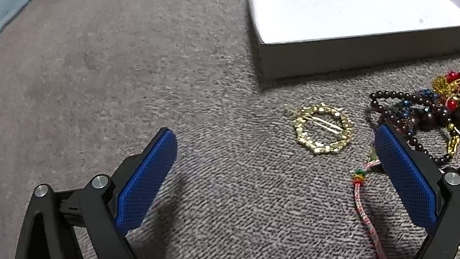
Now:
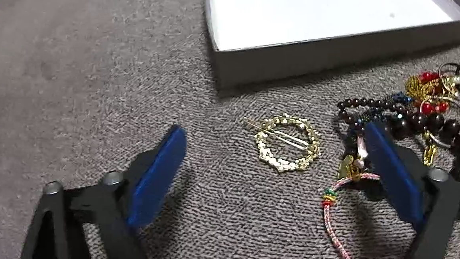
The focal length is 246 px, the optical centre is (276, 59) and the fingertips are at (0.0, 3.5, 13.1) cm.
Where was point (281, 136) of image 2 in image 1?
[318, 122]
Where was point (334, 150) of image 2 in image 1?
[366, 137]
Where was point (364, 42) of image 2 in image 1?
[395, 41]
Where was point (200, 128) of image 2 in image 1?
[242, 115]
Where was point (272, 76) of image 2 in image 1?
[310, 71]
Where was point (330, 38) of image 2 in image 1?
[364, 36]
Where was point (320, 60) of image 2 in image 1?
[354, 57]
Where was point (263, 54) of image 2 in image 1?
[303, 48]
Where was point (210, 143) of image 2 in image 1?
[251, 128]
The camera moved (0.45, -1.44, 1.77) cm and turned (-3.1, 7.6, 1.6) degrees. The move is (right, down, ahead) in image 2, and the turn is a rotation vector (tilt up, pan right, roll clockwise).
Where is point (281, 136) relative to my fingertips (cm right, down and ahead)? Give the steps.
In image 1: (318, 122)
Lens distortion: small
Without the rotation = (318, 122) rotated by (3.1, -7.6, -1.6) degrees = (286, 106)
Shift in y = 106 - 136 = -30 px
Pixels from centre = 106 - 59 = 47 px
Depth = (focal length * move down - pixels from centre * move ahead) / shift = (246 * (-1.44) - 47 * 1.77) / (-30) = (-354.24 - 83.19) / (-30) = -437.43 / (-30) = 14.6 cm
Right of the camera = (x - centre x) * depth / focal length = (281 - 276) * 14.6 / 246 = 0.3 cm
Down from the camera = (y - centre y) * depth / focal length = (136 - 59) * 14.6 / 246 = 4.6 cm
From the fingertips = (right, down, depth) - fingertips = (0.3, 4.6, 14.6) - (0.0, 3.5, 13.1) = (0.3, 1.1, 1.5) cm
Between the fingers? maybe
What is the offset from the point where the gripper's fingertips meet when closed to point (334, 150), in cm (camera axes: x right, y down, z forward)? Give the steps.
In image 1: (366, 137)
Lens distortion: significant, but it mostly cancels in the depth
Without the rotation = (366, 137) rotated by (3.1, -7.6, -1.6) degrees = (331, 118)
Shift in y = 118 - 150 = -32 px
Pixels from centre = 118 - 59 = 59 px
Depth = (focal length * move down - pixels from centre * move ahead) / shift = (246 * (-1.44) - 59 * 1.77) / (-32) = (-354.24 - 104.43) / (-32) = -458.67 / (-32) = 14.3 cm
Right of the camera ≈ 3.6 cm
Down from the camera ≈ 5.6 cm
From the fingertips = (right, down, depth) - fingertips = (3.6, 5.6, 14.3) - (0.0, 3.5, 13.1) = (3.6, 2.1, 1.2) cm
Between the fingers? no
